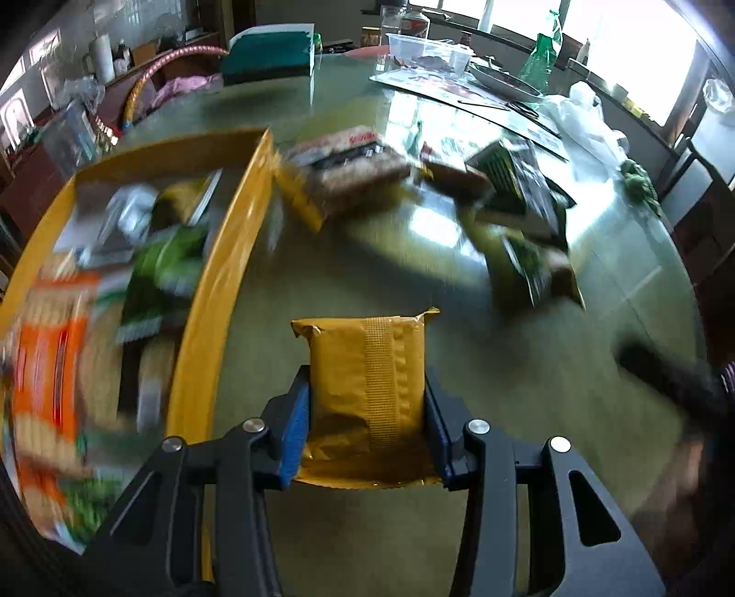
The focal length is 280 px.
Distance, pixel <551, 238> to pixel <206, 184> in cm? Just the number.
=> 23.1
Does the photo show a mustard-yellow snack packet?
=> yes
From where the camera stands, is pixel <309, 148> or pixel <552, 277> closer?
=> pixel <552, 277>
